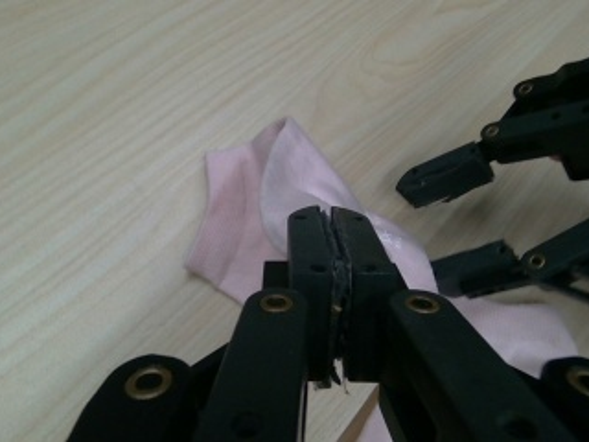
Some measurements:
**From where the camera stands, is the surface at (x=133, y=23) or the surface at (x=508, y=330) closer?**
the surface at (x=508, y=330)

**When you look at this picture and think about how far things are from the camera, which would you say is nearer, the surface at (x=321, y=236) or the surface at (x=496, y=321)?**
the surface at (x=321, y=236)

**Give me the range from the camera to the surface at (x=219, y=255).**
18.8 centimeters

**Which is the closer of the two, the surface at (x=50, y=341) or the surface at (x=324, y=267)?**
the surface at (x=324, y=267)

